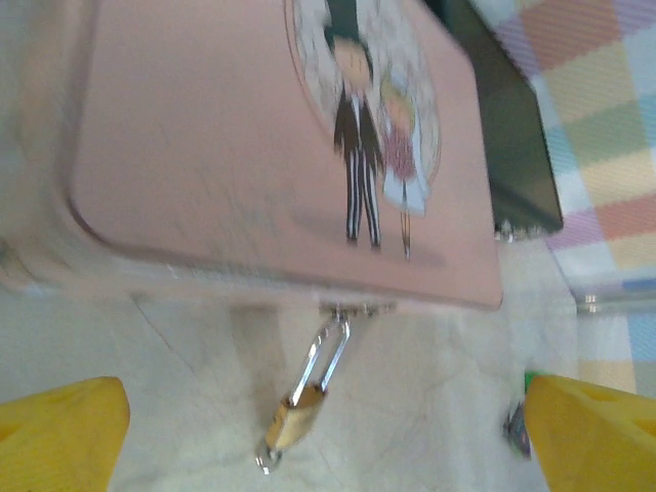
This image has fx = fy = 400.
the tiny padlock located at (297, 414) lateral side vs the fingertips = left
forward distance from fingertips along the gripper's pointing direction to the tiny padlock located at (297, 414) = 2.6 in
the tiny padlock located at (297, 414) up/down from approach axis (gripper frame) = 3.2 in down
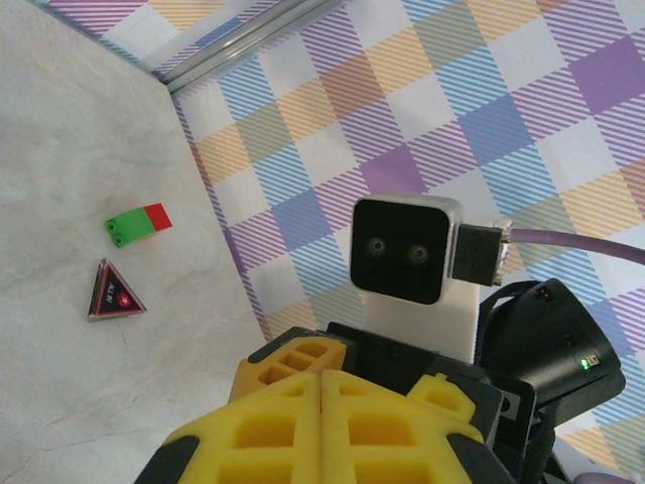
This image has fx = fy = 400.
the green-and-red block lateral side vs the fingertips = left
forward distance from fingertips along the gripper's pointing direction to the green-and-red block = 12.9 in
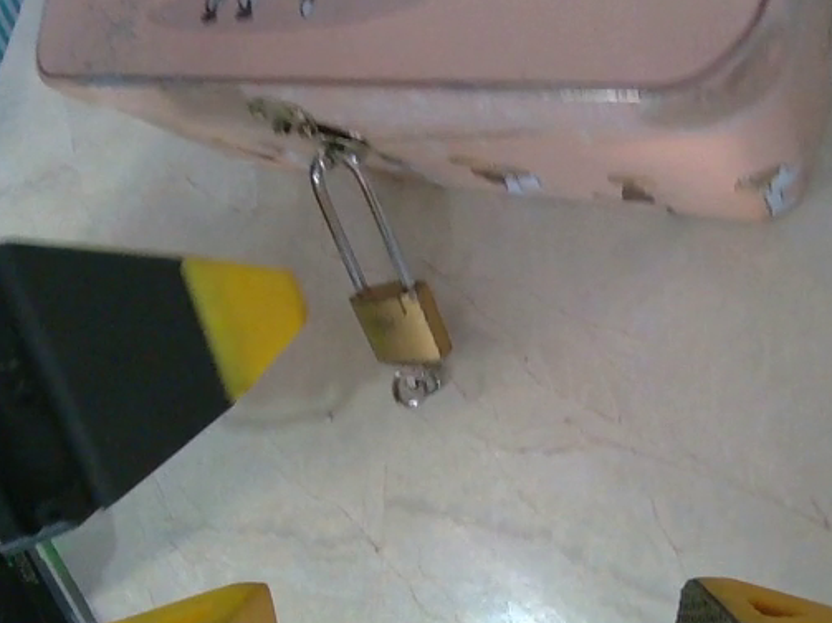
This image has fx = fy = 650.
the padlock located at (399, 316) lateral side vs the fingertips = left
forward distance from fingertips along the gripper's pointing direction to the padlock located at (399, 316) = 5.1 in
